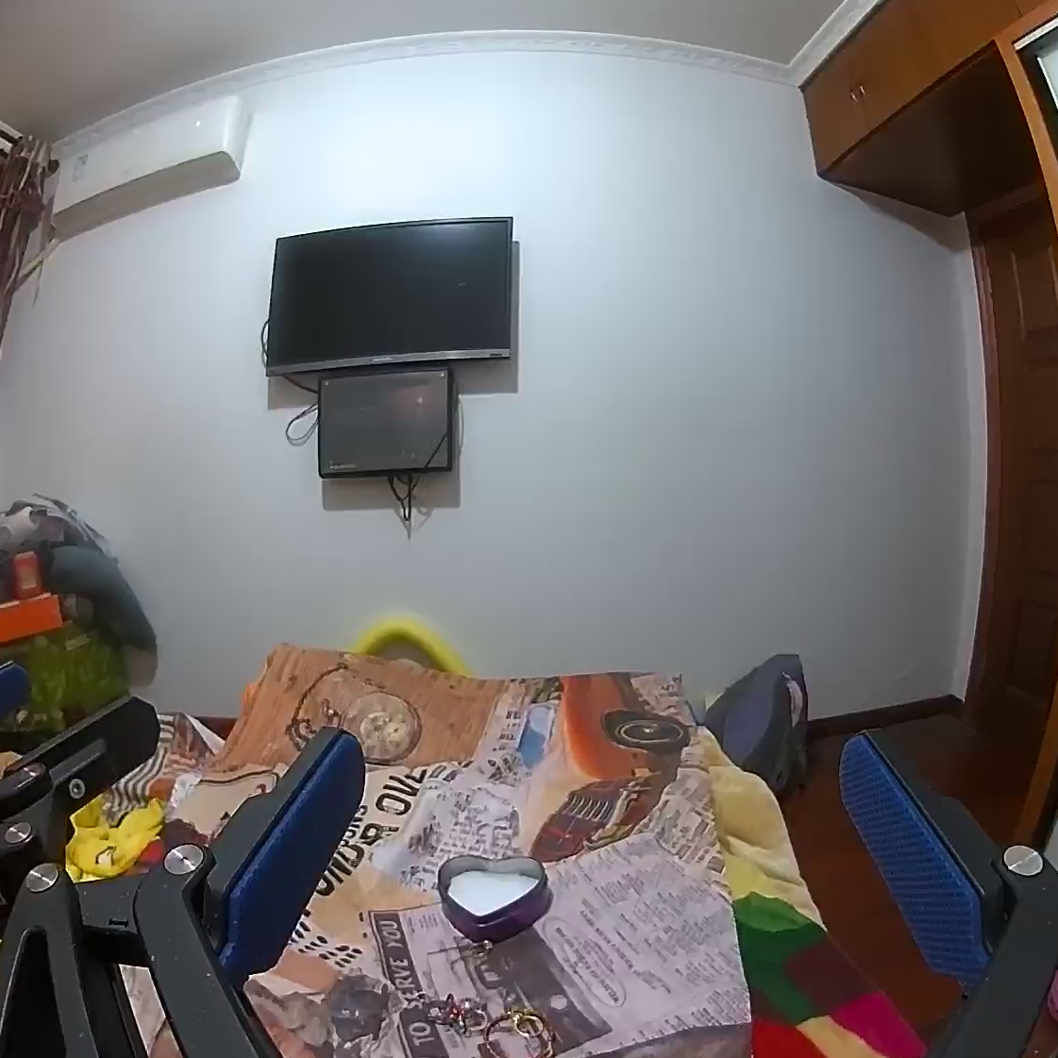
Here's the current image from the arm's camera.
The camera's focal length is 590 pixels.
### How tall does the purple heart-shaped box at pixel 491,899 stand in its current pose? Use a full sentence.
In this pose, the height of the purple heart-shaped box at pixel 491,899 is 2 cm.

